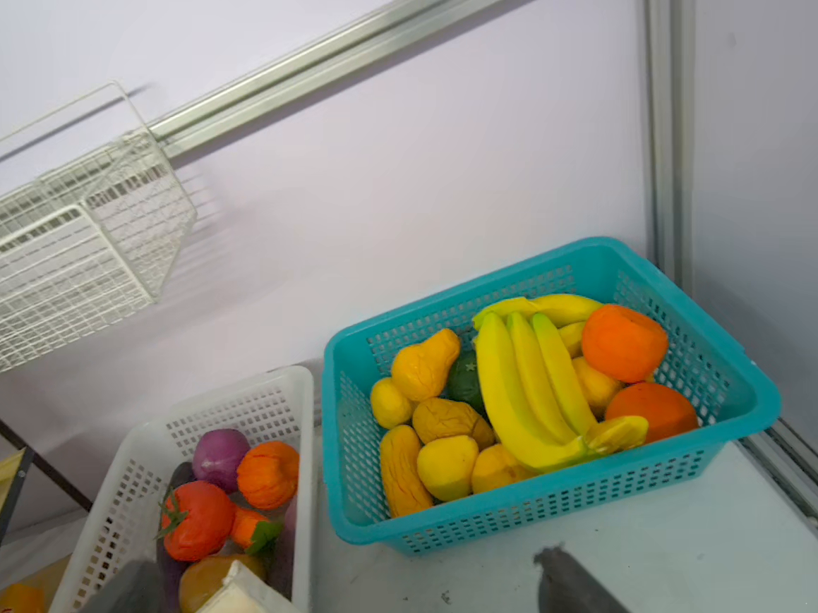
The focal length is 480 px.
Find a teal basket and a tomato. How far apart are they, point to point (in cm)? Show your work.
Teal basket: pixel (597, 269), depth ~ 53.2 cm
Tomato: pixel (197, 509), depth ~ 48.7 cm
Gap across the image ~ 49.4 cm
Depth gap = 53.2 - 48.7 = 4.5 cm
Straight-line distance = sqrt(gap across the image**2 + depth gap**2) = sqrt(49.4**2 + 4.5**2) = 49.6 cm
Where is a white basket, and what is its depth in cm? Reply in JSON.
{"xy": [262, 406], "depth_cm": 59.2}
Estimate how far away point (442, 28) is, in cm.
41.7
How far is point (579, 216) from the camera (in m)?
0.53
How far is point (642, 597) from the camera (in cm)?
36.7
